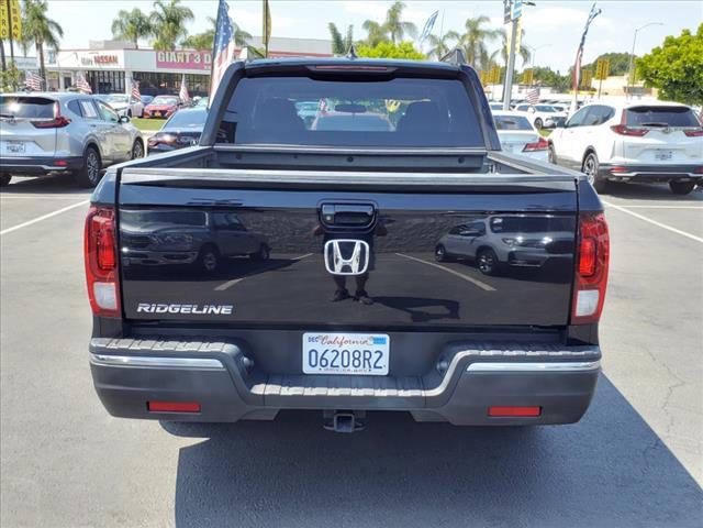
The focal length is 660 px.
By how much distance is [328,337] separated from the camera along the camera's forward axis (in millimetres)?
2715

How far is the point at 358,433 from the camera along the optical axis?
371cm

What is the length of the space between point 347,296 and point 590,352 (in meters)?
1.01

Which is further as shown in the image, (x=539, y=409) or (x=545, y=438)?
(x=545, y=438)

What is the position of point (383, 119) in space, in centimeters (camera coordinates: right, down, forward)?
(22, -98, 446)

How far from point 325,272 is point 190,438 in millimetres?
1654

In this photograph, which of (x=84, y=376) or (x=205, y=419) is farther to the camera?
(x=84, y=376)

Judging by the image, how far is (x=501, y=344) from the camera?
2.67m

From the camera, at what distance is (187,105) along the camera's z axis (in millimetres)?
36594

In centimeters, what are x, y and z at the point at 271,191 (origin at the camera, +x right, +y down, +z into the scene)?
(-31, -28, 255)

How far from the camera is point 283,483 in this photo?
3.24 m

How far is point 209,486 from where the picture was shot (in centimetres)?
321

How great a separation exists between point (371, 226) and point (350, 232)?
9 cm

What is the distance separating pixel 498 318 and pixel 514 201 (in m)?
0.48

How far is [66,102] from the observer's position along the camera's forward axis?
12.4 m

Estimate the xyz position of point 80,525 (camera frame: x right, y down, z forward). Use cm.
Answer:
(-120, 116, 291)

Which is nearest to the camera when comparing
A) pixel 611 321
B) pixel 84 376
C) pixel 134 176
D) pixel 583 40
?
pixel 134 176

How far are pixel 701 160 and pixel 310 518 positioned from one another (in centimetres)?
1229

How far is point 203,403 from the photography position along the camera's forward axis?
2611 millimetres

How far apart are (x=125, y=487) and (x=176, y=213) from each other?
1.49 meters

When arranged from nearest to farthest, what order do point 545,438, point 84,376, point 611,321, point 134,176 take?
point 134,176 < point 545,438 < point 84,376 < point 611,321

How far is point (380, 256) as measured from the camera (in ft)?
8.48

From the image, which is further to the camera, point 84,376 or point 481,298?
point 84,376
